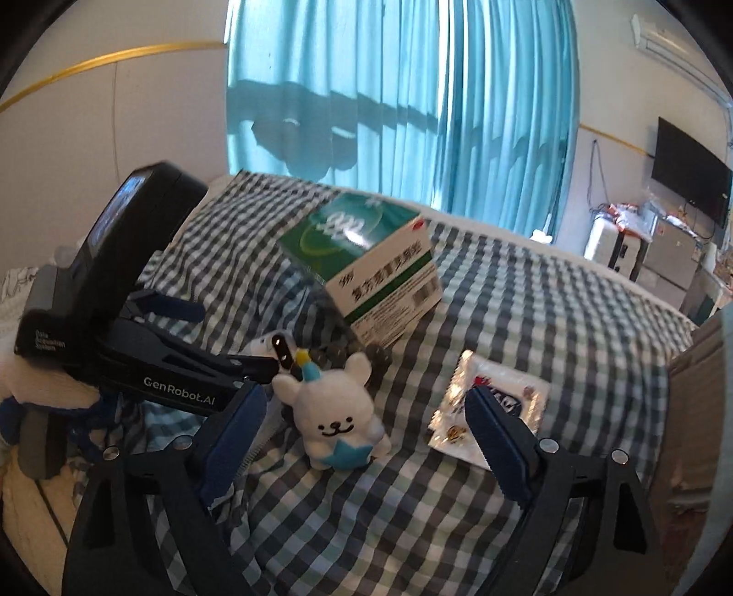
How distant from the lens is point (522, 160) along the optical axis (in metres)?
1.521

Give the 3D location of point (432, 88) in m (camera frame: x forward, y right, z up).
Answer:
(1.426, 0.452, 1.460)

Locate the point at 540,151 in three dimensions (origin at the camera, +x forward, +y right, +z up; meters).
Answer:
(1.404, 1.172, 1.046)

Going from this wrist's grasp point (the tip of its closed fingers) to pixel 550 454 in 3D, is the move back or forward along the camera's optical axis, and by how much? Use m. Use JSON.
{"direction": "back", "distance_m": 0.067}

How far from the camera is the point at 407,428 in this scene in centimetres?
16.8

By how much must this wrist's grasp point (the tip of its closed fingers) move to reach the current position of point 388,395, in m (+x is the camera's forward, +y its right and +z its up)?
(0.056, 0.015, -0.023)

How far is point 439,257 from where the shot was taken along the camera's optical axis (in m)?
0.289

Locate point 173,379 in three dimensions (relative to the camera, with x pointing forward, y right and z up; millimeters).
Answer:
(98, -81, -30)

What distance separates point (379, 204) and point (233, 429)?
0.539ft

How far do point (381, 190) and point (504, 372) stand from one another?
134.4 centimetres

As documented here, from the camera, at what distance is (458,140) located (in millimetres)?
1701

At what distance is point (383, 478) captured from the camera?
5.72 inches

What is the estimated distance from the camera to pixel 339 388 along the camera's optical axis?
147mm

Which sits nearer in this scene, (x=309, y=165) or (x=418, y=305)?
(x=418, y=305)

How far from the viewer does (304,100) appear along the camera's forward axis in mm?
801

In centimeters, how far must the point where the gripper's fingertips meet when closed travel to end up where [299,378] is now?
5.4

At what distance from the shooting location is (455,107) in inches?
61.27

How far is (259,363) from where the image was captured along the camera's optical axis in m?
0.157

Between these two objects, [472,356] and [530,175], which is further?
[530,175]

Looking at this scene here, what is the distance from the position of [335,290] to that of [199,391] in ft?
0.304

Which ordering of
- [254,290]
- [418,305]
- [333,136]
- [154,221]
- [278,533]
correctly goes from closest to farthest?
1. [154,221]
2. [278,533]
3. [418,305]
4. [254,290]
5. [333,136]

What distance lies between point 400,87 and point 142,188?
1593mm

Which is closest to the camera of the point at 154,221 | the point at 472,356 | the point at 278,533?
the point at 154,221

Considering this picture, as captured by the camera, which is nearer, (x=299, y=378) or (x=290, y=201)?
(x=299, y=378)

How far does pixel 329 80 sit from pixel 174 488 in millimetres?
1166

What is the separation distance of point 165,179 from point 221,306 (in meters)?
0.204

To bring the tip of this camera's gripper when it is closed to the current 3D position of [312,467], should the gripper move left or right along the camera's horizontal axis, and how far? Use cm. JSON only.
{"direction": "left", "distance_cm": 3.3}
